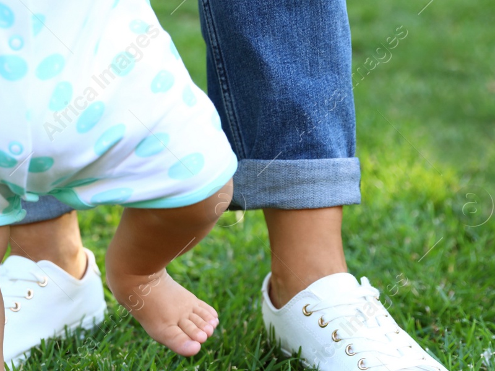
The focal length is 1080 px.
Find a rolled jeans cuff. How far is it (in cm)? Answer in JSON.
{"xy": [296, 183], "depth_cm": 111.1}
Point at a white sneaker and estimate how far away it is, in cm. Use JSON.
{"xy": [25, 321], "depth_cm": 117.7}
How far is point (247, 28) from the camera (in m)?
1.09
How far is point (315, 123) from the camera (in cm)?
111.2
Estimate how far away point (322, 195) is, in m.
1.11
